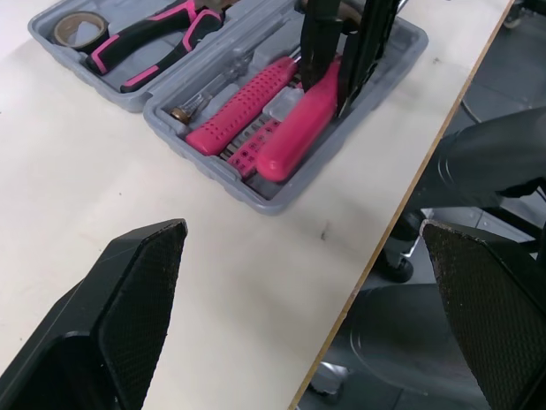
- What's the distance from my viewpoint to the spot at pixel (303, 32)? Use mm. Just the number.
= 209
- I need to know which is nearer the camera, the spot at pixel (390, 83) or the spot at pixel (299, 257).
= spot at pixel (299, 257)
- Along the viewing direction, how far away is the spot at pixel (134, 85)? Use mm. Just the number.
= 246
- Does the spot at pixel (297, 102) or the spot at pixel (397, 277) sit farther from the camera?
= spot at pixel (397, 277)
